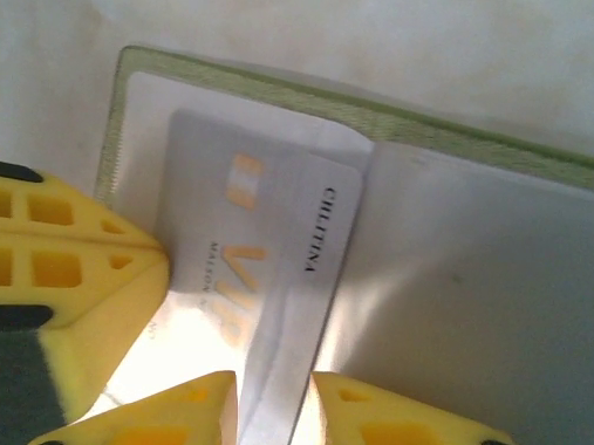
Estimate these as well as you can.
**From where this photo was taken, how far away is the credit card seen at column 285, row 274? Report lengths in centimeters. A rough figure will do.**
That's 10 cm.

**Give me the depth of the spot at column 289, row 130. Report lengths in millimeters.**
Its depth is about 99 mm.

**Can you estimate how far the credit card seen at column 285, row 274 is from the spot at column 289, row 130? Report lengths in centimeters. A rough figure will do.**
I get 3 cm.

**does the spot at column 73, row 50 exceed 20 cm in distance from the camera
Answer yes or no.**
no

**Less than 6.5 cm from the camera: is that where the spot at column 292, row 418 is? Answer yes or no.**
no

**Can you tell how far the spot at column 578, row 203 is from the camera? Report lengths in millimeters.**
Maybe 75 mm.

